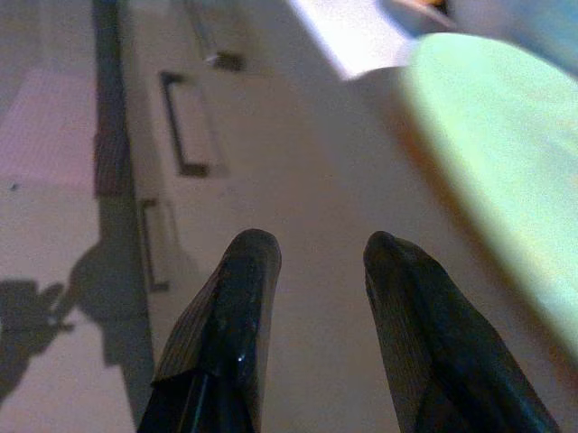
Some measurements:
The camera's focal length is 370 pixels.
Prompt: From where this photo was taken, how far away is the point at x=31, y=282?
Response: Approx. 74.0 centimeters.

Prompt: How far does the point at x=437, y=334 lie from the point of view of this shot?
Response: Approx. 6.1 centimeters.

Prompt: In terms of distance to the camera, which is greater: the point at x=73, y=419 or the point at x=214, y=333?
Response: The point at x=73, y=419.

